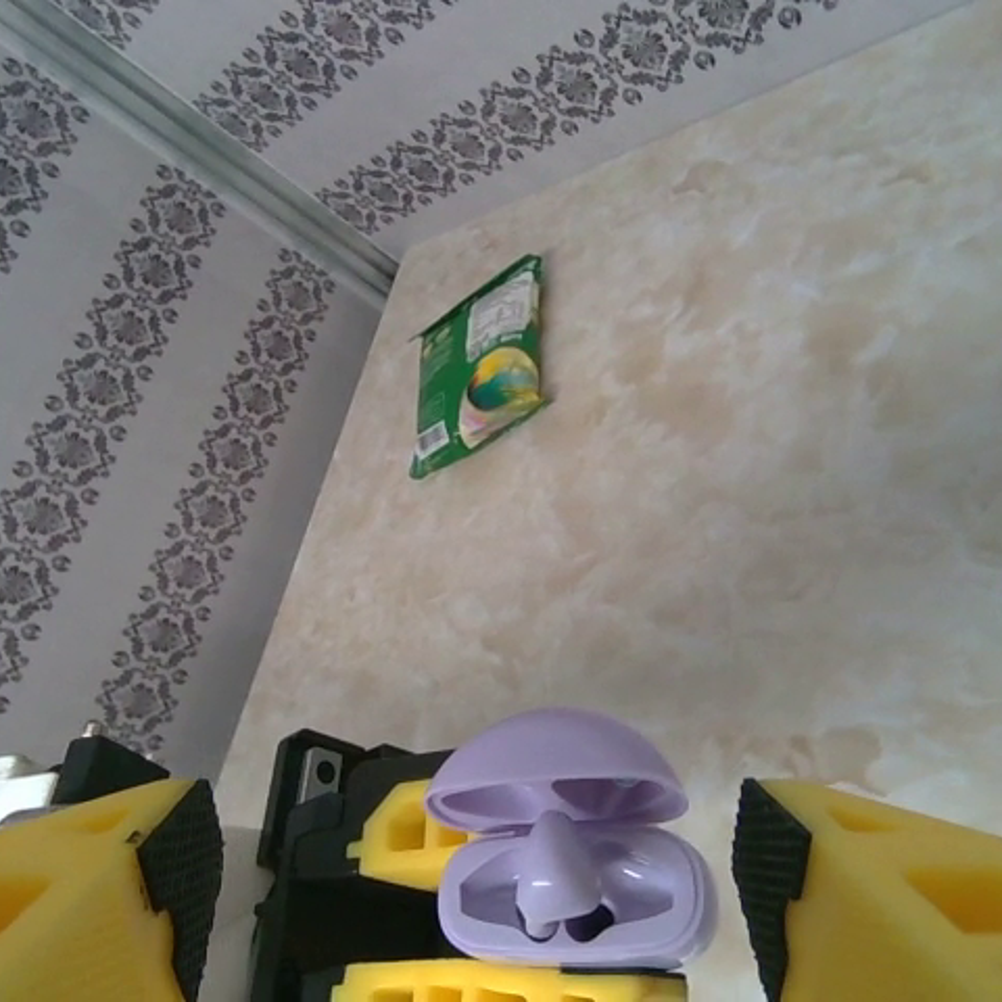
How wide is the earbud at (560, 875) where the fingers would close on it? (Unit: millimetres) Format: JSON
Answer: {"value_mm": 14}
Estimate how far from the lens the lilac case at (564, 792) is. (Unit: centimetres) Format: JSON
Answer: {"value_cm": 14.6}
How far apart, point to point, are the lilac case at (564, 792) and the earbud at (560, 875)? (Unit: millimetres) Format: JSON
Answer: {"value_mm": 15}
